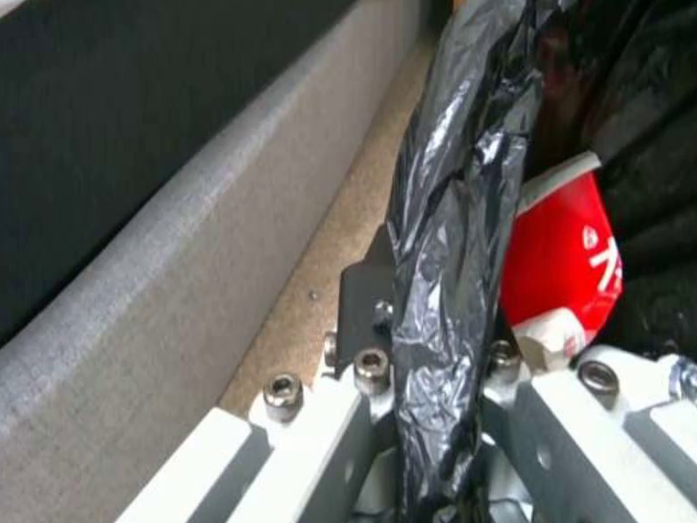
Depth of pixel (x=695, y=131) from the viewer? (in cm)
18.3 cm.

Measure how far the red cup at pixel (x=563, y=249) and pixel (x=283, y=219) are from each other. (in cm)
30.7 cm.

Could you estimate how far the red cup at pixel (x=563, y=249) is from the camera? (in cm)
21.6 cm.

